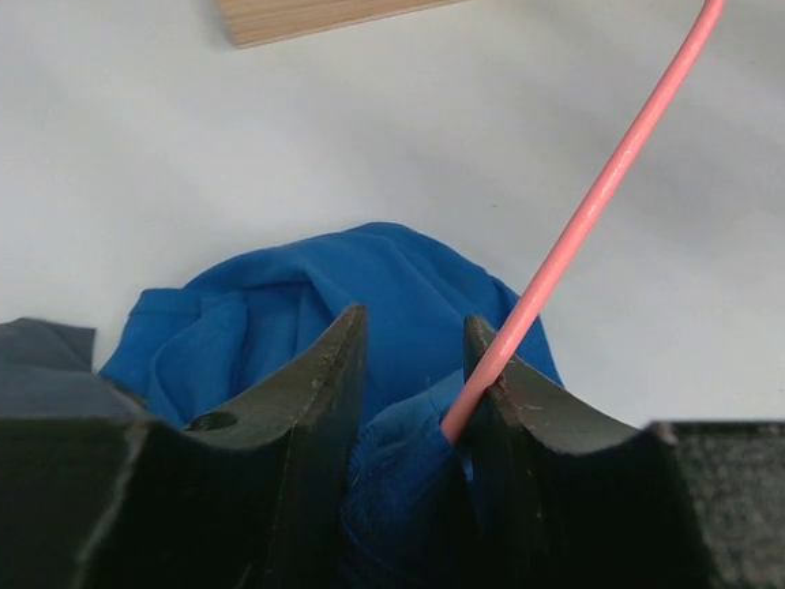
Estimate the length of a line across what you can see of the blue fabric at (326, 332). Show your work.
Real span: about 26.0 cm
Endpoints: (120, 382), (510, 289)
Apparent span = sqrt((510 - 120)^2 + (382 - 289)^2) = 401 px
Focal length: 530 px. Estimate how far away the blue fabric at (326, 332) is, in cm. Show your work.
Distance = focal length * real span / apparent span = 530 * 26.0 / 401 = 34.4 cm
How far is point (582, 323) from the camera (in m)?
0.374
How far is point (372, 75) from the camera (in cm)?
44.0
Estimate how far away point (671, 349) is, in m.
0.369
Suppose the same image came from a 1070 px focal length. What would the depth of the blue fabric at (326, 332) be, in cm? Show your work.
Distance = focal length * real span / apparent span = 1070 * 26.0 / 401 = 69.4 cm
